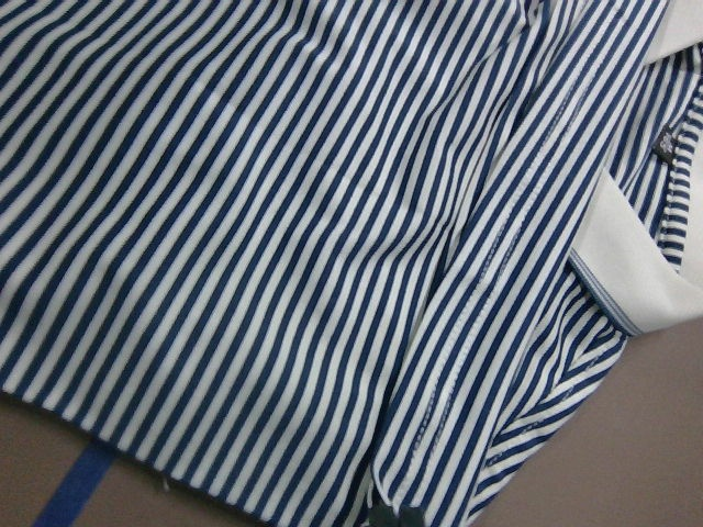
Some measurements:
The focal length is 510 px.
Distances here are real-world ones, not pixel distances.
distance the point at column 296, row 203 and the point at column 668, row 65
8.2 inches
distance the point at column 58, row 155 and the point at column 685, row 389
10.6 inches
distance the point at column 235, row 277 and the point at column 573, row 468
6.1 inches
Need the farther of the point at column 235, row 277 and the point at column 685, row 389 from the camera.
the point at column 685, row 389
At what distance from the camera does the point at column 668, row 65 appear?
10.1 inches
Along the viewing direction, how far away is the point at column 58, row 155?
6.6 inches
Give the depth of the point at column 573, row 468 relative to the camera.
8.1 inches
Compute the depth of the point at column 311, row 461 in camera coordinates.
6.8 inches
